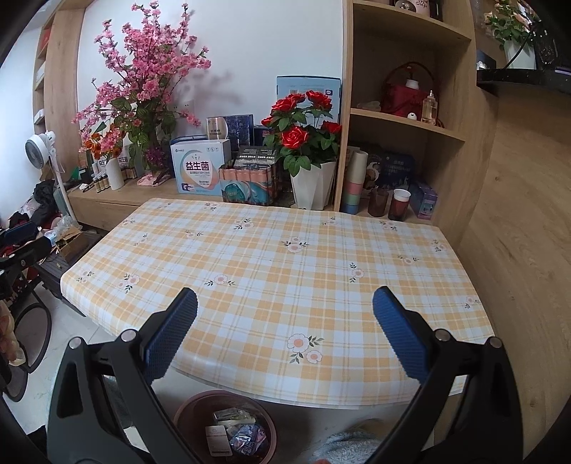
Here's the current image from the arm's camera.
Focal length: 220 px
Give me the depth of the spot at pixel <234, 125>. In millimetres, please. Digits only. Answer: 849
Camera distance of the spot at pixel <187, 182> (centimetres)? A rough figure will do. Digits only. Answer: 92
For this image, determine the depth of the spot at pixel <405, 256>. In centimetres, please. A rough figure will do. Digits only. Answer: 55
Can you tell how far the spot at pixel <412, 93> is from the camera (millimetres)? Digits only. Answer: 614
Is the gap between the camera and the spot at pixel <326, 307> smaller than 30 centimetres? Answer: No.
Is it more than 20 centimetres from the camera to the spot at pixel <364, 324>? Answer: Yes.
